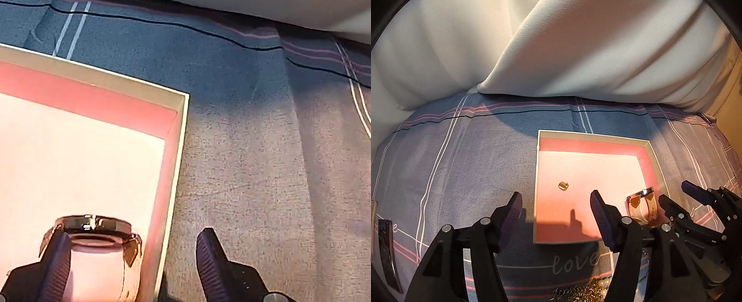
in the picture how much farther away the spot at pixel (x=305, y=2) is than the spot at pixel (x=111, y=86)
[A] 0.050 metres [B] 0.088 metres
[B]
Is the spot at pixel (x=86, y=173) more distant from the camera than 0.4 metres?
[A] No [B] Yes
[A]
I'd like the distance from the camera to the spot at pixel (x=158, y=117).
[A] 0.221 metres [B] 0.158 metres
[A]
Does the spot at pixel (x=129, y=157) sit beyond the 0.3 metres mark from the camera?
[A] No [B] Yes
[A]
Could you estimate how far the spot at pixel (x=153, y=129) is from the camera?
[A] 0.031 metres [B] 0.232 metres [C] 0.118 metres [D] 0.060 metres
[B]
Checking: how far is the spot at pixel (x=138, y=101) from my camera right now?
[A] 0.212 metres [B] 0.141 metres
[A]
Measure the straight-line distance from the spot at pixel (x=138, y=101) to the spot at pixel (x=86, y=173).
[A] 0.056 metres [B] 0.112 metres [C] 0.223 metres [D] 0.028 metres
[A]
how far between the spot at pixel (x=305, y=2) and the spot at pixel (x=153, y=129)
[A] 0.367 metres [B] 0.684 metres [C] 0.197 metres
[C]
